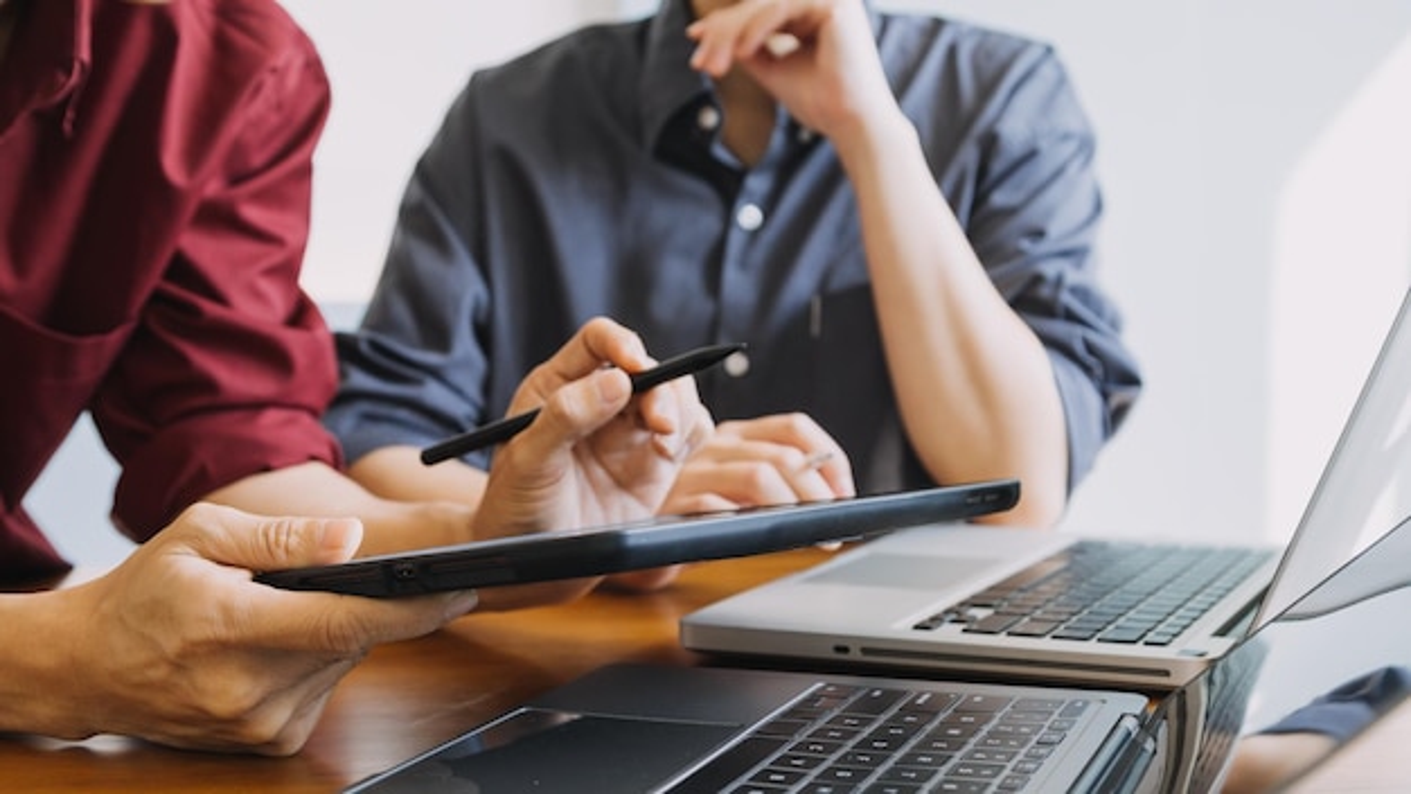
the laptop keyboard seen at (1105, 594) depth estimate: 3.6 ft
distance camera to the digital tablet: 2.7 ft
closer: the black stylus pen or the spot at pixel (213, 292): The black stylus pen
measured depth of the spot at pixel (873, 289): 5.3 ft
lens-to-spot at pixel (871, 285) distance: 5.3 ft
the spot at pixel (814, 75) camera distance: 5.2 ft
